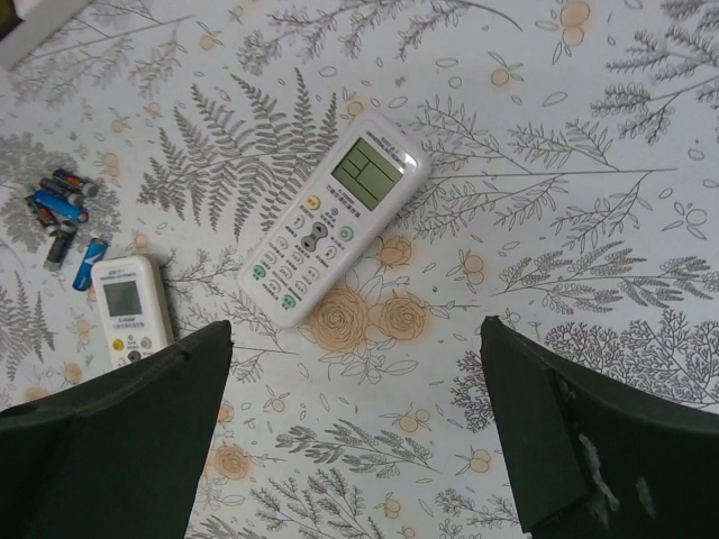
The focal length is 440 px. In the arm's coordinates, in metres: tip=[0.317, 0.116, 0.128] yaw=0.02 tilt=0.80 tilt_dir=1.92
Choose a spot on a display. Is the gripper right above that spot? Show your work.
Display: pixel (363, 171)
Going straight down, the gripper lands at: (419, 283)
Gap right in the picture: about -0.027 m
Gap up in the picture: about 0.063 m
Picture right, in the arm's axes = (cos(yaw), sin(yaw)) = (cos(0.02), sin(0.02)) = (1.000, 0.020)
Picture up, in the arm's axes = (-sin(yaw), cos(yaw)) = (-0.020, 1.000)
Move = gap right * picture right + gap up * picture up = -0.027 * (1.000, 0.020) + 0.063 * (-0.020, 1.000) = (-0.028, 0.062) m
Target = tip + move = (0.317, 0.116) + (-0.028, 0.062) = (0.289, 0.178) m
Length of the move = sqrt((-0.028)^2 + 0.062^2) = 0.068 m
Lined up (within 0.02 m)? 0.068 >= 0.02, so no
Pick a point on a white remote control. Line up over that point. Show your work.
White remote control: pixel (355, 191)
Going straight down, the gripper lands at: (419, 283)
Gap right in the picture: about -0.031 m
Gap up in the picture: about 0.052 m
Picture right, in the arm's axes = (cos(yaw), sin(yaw)) = (cos(0.02), sin(0.02)) = (1.000, 0.020)
Picture up, in the arm's axes = (-sin(yaw), cos(yaw)) = (-0.020, 1.000)
Move = gap right * picture right + gap up * picture up = -0.031 * (1.000, 0.020) + 0.052 * (-0.020, 1.000) = (-0.032, 0.051) m
Target = tip + move = (0.317, 0.116) + (-0.032, 0.051) = (0.285, 0.167) m
Length of the move = sqrt((-0.032)^2 + 0.051^2) = 0.060 m
Lined up before moving (within 0.02 m)? 0.060 >= 0.02, so no
